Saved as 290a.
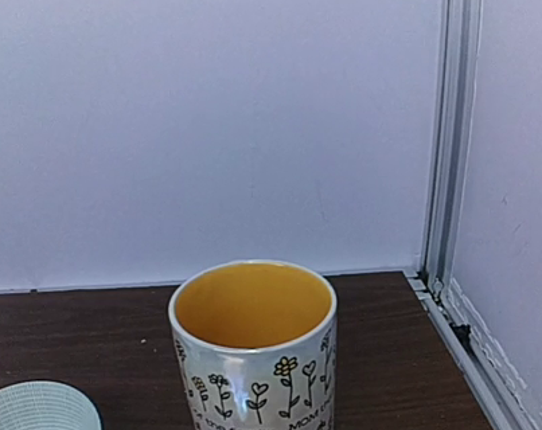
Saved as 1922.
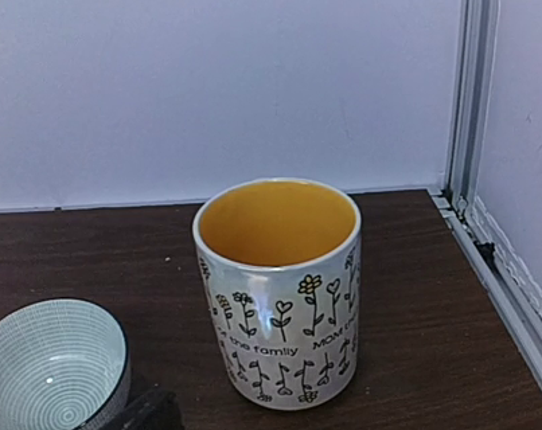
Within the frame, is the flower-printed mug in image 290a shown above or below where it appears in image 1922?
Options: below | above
below

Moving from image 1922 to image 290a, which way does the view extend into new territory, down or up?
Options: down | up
up

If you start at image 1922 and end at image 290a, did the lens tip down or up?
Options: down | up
up

